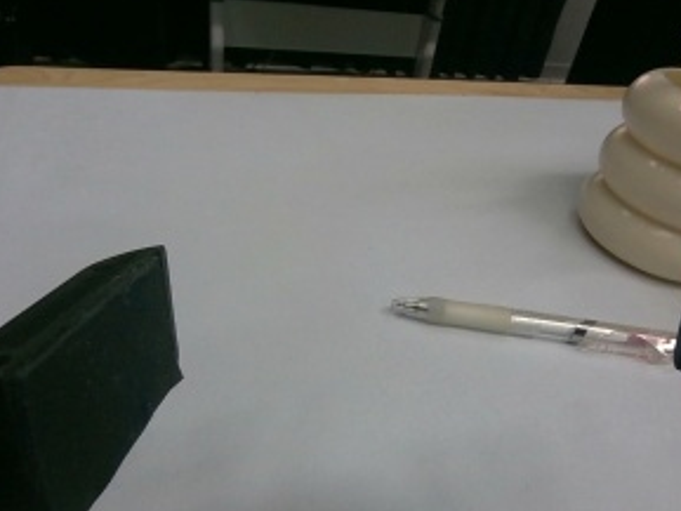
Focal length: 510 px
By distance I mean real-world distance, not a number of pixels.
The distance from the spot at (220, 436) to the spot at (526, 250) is 0.20 metres.
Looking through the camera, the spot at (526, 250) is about 0.29 metres away.
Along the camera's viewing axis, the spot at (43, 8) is 1.69 metres out.
